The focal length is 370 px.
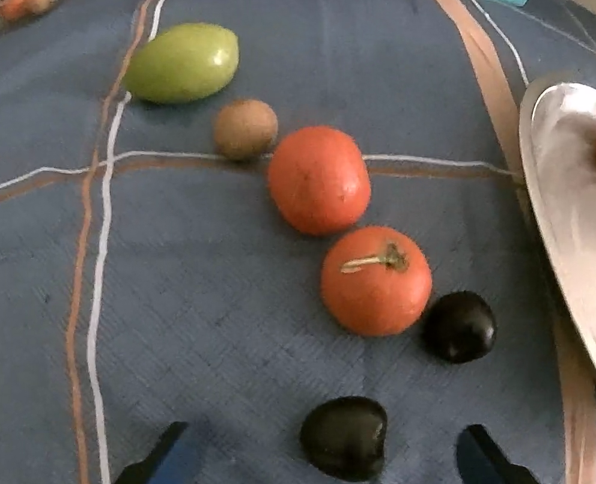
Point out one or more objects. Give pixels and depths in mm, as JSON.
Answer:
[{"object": "dark plum", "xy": [346, 439], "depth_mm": 94}, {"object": "kiwi", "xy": [245, 128], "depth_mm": 137}, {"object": "green fruit", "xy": [182, 62], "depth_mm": 139}]

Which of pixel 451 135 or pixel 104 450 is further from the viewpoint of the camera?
pixel 451 135

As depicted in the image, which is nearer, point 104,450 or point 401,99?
point 104,450

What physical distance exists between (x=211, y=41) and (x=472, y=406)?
0.18 m

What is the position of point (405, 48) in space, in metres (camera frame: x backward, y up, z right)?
(-0.190, 0.117, 0.059)

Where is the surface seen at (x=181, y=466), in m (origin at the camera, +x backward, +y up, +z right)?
(-0.085, -0.060, -0.034)

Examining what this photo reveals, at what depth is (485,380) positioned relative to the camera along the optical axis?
121mm

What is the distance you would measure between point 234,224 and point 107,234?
5.1cm

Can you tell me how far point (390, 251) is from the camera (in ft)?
0.35

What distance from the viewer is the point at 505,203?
15.6cm

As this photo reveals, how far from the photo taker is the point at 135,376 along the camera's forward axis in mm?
111

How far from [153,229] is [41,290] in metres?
0.05

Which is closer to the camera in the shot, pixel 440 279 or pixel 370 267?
pixel 370 267

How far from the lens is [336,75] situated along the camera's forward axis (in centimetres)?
17.4

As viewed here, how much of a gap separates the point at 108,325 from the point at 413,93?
174 millimetres

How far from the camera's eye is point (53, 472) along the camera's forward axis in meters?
0.09

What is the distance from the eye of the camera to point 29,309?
116mm

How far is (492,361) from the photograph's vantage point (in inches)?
4.90
